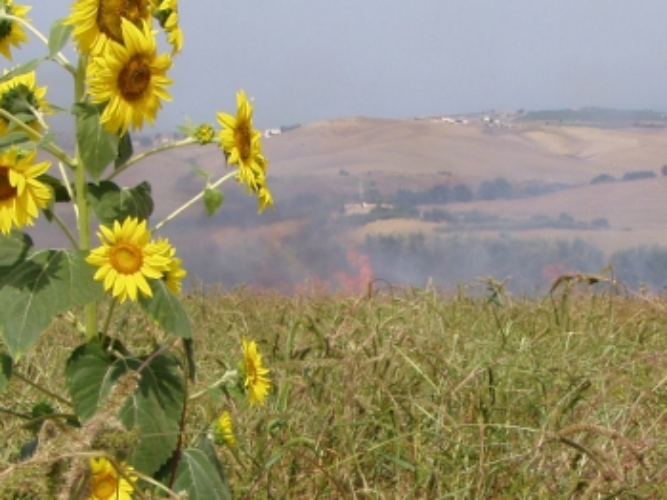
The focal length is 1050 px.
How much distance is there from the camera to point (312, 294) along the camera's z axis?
212 inches

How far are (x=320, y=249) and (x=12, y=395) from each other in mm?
12084

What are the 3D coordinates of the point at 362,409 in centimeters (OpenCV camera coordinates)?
(7, 38, 245)

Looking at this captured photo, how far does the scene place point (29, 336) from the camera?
1510mm

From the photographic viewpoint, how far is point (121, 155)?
175 centimetres

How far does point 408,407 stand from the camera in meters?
2.59

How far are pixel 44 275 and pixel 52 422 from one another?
327 mm

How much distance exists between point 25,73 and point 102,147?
211 mm

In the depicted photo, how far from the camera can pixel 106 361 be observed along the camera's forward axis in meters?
1.63

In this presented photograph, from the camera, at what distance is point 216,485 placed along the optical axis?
1589 mm

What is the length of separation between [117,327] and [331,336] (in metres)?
1.18

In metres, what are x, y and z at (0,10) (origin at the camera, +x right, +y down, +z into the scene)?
(-0.55, -0.40, 1.80)

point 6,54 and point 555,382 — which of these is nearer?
point 6,54

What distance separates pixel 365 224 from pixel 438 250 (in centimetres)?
138

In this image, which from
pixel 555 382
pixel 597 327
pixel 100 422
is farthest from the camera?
pixel 597 327

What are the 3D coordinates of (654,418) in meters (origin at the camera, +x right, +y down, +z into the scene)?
(0.86, 0.45, 2.74)

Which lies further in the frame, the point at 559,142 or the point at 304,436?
the point at 559,142

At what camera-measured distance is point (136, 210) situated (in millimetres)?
1713

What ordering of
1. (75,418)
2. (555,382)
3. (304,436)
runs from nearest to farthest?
(75,418), (304,436), (555,382)

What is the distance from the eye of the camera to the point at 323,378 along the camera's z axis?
2621 millimetres

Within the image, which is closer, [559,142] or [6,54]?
[6,54]

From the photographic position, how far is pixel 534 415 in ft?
8.75

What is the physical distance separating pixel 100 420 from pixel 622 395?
2.05m
